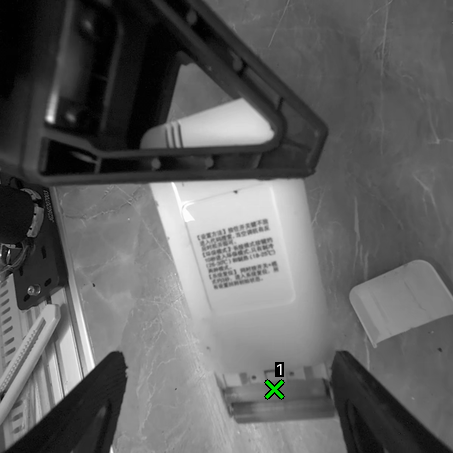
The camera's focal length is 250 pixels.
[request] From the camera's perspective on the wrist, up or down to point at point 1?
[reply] Down
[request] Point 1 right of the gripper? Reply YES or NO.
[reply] YES
